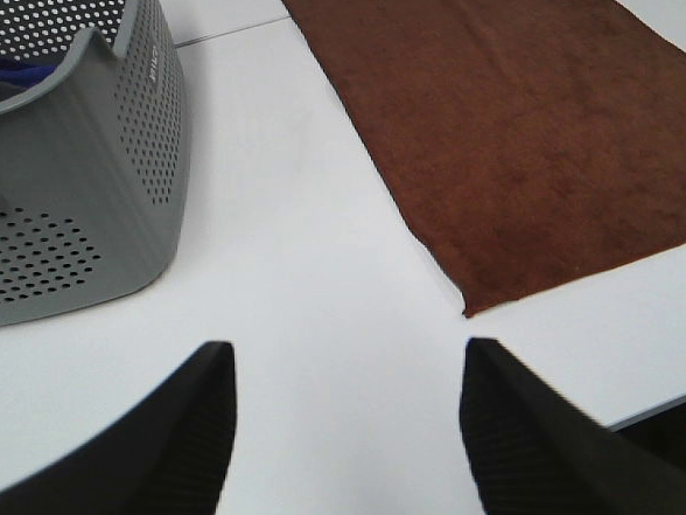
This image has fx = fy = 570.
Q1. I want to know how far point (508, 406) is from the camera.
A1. About 3.7 inches.

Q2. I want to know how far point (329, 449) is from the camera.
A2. About 14.5 inches.

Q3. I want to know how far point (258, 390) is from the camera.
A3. About 15.7 inches.

